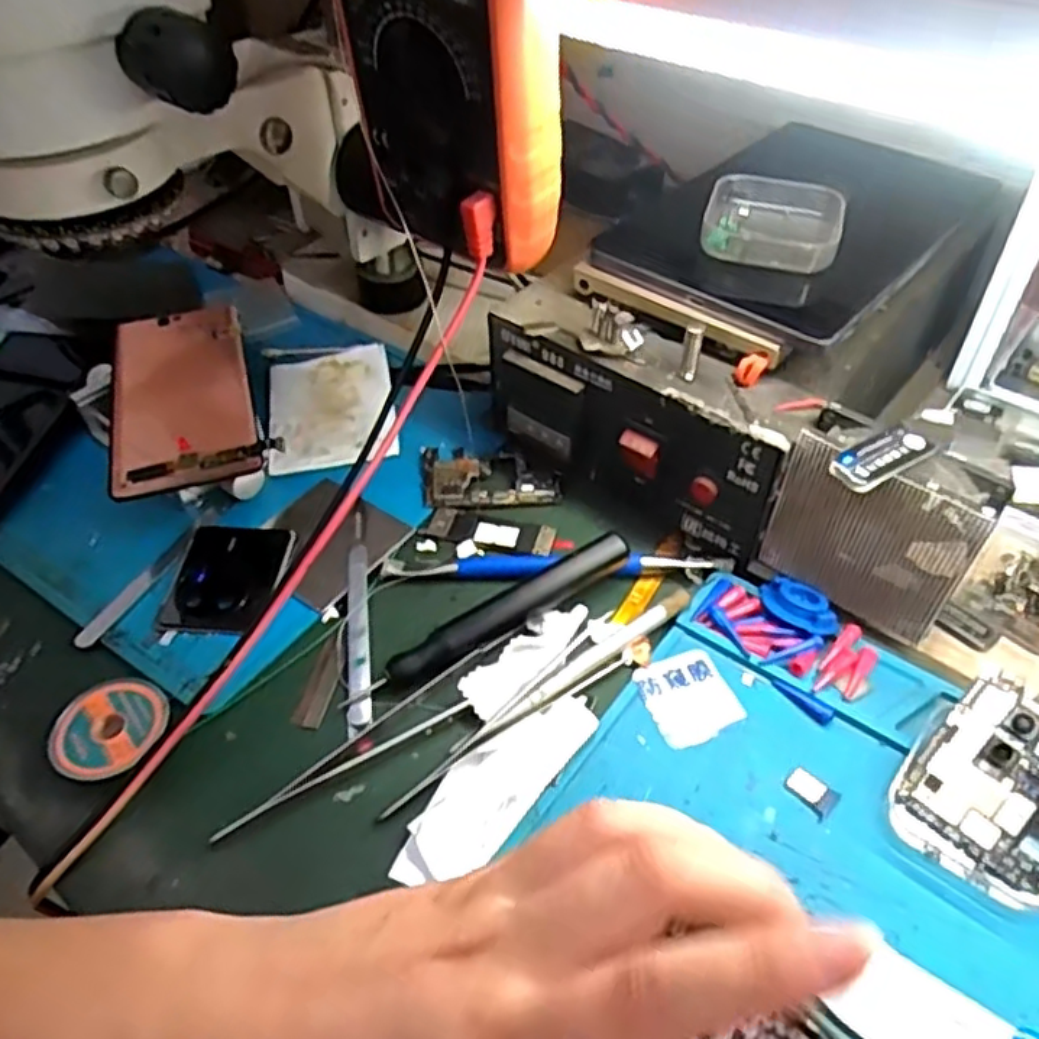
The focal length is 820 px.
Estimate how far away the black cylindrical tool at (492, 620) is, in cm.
36.8
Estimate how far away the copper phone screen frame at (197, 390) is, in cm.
45.3
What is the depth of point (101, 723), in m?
0.329
